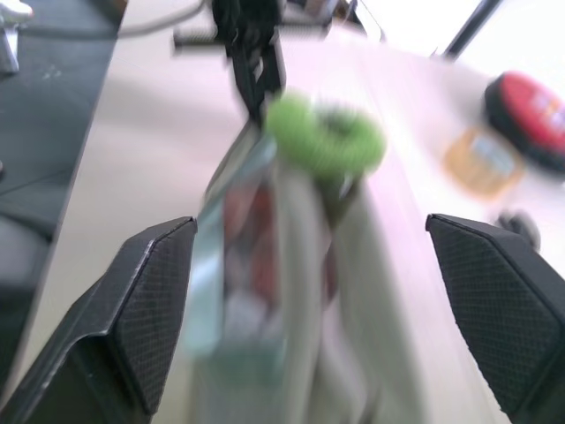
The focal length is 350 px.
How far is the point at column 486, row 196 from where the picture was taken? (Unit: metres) About 0.486 m.
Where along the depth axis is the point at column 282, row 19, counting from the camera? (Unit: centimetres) About 26.2 cm.
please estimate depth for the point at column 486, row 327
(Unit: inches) About 2.9 in.
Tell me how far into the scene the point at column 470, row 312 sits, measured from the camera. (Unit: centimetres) About 8.0 cm.
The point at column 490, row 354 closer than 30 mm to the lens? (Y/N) N.
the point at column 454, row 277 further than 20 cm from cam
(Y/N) N.
